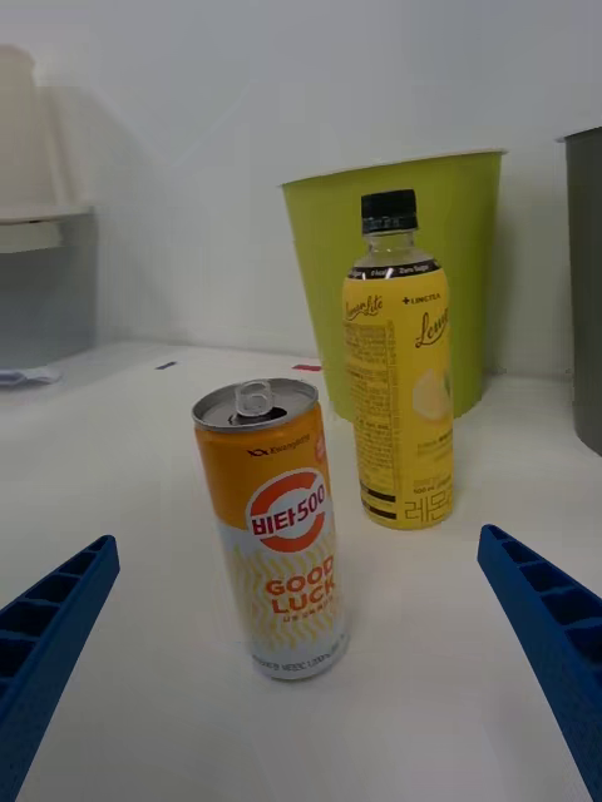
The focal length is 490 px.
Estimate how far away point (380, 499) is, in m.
0.320
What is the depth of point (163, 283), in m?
0.855
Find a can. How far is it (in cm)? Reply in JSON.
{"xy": [280, 526], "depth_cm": 19.5}
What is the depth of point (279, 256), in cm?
68.9
